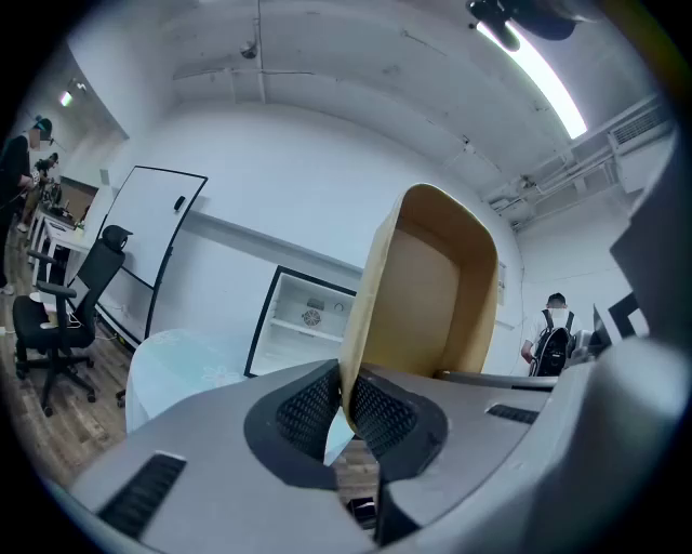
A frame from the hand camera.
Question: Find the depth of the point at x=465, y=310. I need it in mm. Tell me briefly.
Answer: The distance from the camera to the point at x=465, y=310 is 133 millimetres.

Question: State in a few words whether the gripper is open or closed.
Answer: Mostly closed, pinching a container's edge.

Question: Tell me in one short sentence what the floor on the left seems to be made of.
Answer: The floor seems to be made of wood or wood-look planks.

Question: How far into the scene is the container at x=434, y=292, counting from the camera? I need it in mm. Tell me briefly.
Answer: In this image, the depth of the container at x=434, y=292 is roughly 137 millimetres.

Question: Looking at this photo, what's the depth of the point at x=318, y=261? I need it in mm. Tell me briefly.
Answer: In camera coordinates, the point at x=318, y=261 has a depth of 1255 millimetres.

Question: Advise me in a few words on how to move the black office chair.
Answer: Roll it gently on its wheels.

